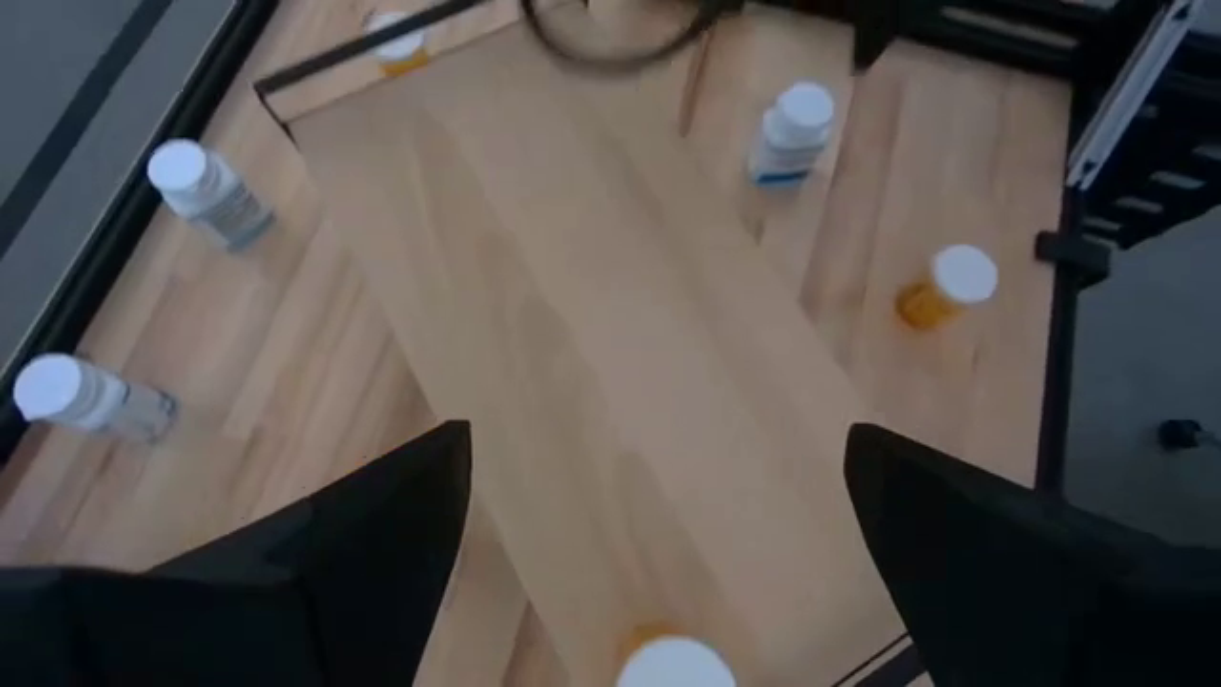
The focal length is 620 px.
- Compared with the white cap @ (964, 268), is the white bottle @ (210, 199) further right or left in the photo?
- left
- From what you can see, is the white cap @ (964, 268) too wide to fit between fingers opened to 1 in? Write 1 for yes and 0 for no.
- 1
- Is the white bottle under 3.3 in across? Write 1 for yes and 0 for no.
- 1
